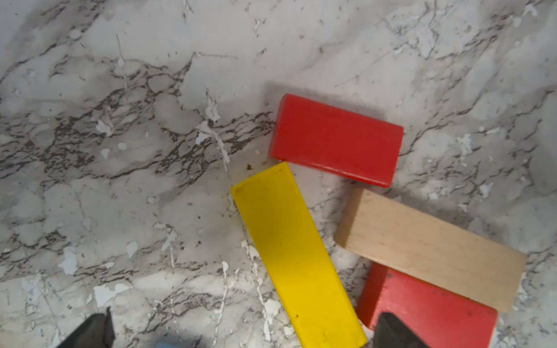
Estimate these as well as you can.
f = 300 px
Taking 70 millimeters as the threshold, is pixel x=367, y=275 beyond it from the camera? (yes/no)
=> yes
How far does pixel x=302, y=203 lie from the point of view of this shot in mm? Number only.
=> 148
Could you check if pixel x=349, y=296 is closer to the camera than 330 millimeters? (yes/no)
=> yes
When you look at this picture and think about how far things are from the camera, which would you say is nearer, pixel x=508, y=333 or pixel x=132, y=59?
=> pixel x=132, y=59
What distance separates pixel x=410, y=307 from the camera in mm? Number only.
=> 161
